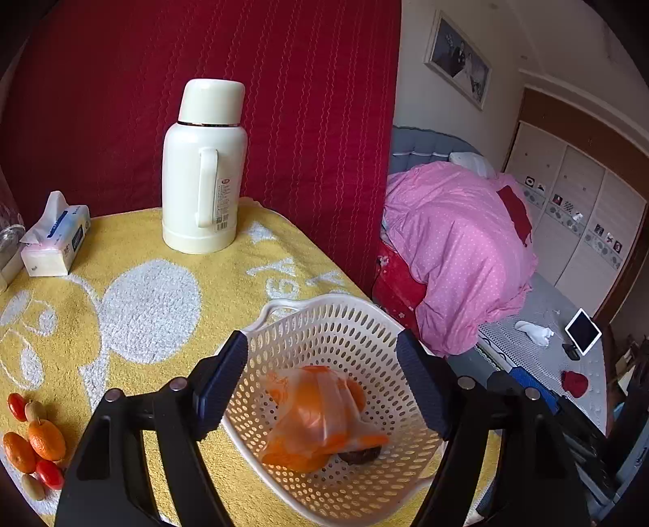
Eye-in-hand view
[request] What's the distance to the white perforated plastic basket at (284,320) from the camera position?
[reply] 200 millimetres
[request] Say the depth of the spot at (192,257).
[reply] 321 millimetres
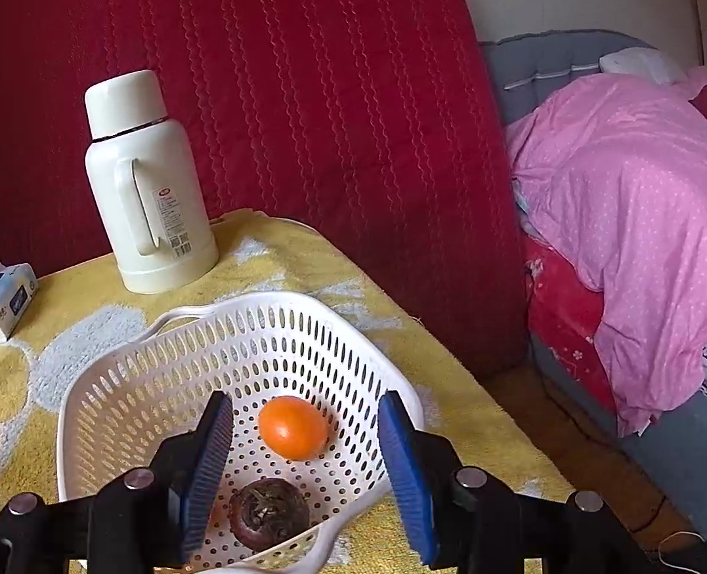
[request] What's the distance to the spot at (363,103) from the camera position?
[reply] 941 millimetres
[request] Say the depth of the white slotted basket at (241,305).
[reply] 250 millimetres
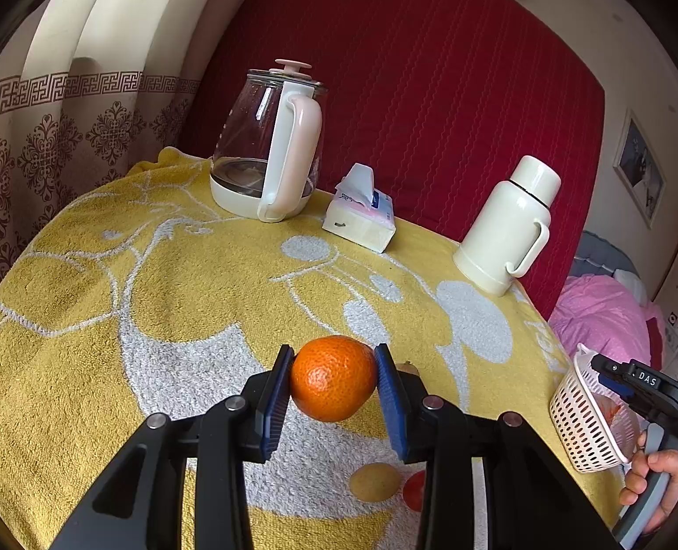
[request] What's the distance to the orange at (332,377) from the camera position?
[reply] 98 millimetres
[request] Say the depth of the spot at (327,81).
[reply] 716 millimetres
